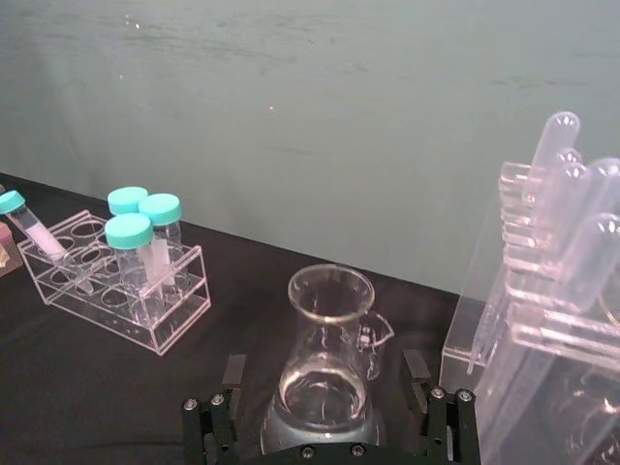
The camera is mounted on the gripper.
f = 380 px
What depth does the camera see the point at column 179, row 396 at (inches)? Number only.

12.1

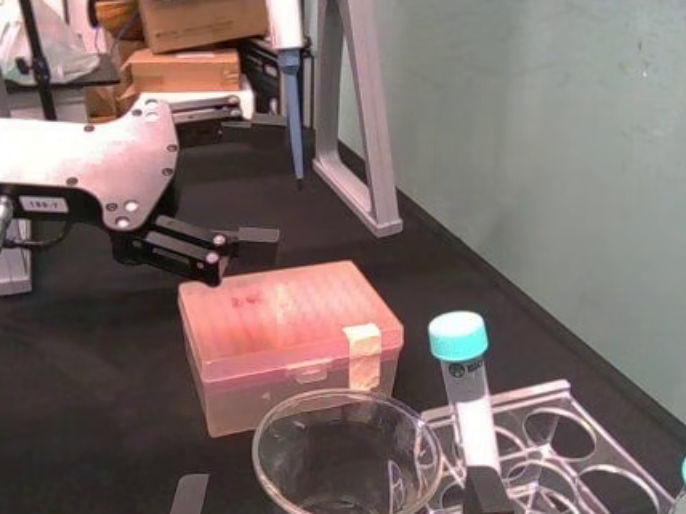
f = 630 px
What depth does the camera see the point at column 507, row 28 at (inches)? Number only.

39.7

